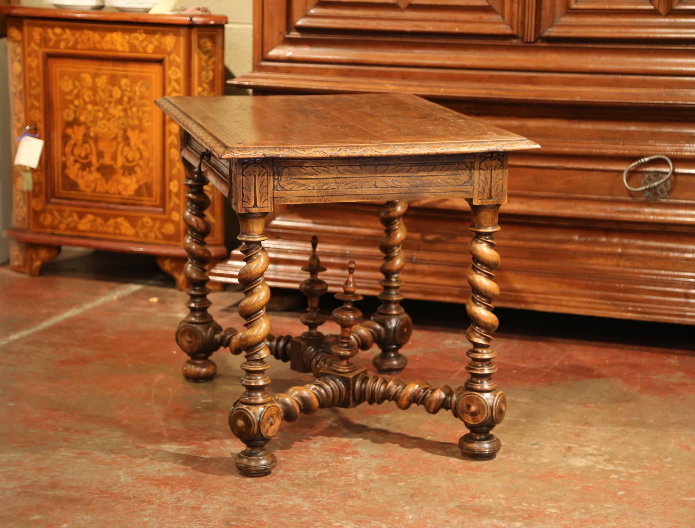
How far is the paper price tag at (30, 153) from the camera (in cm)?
411.7
